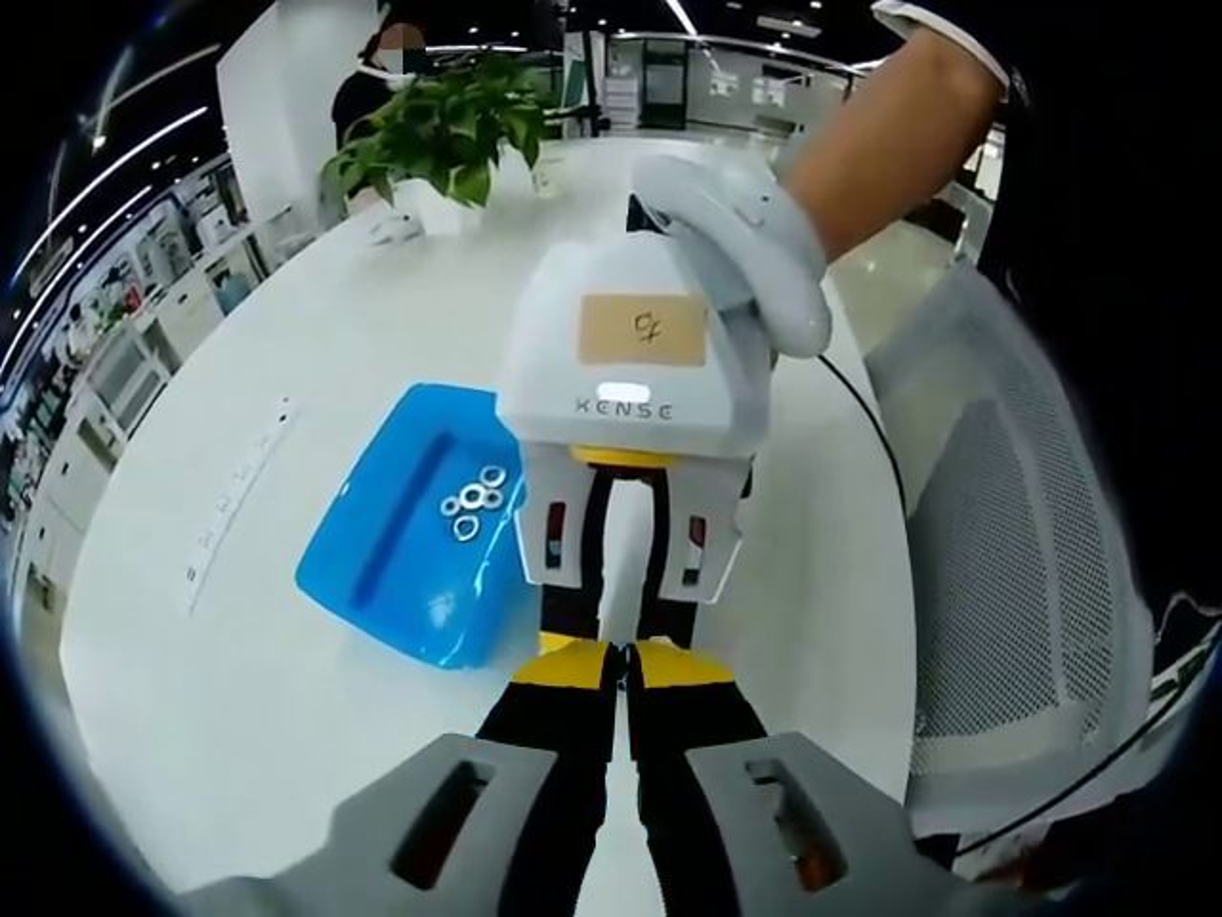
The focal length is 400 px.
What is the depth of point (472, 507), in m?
0.26
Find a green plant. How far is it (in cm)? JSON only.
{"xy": [409, 144], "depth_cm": 38.8}
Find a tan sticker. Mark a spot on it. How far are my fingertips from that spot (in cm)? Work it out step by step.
Where the fingertips would meet: at (631, 650), depth ≈ 11.6 cm
Tan sticker: at (625, 325), depth ≈ 7.8 cm
Ahead = object depth − fingertip depth = 7.8 − 11.6 = -3.8 cm
Right of the fingertips ≈ -0.3 cm
Down from the fingertips ≈ -8.6 cm
Straight-line distance = √(ahead² + right² + down²) = √((-3.8)² + (-0.3)² + (-8.6)²) = 9.4 cm
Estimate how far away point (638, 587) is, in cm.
23.1
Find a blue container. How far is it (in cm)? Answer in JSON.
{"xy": [388, 568], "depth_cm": 23.1}
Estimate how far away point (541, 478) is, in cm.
15.0
